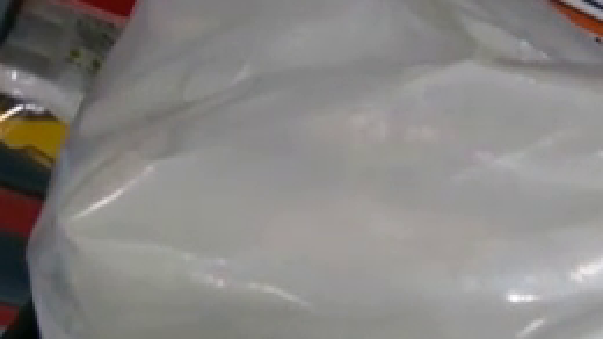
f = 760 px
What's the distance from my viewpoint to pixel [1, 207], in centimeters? ~65.1 cm
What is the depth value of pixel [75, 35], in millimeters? ~657 mm
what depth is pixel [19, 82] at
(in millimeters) ~629 mm
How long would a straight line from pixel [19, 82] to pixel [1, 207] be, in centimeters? ~11.0 cm
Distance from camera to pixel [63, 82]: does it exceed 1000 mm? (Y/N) N
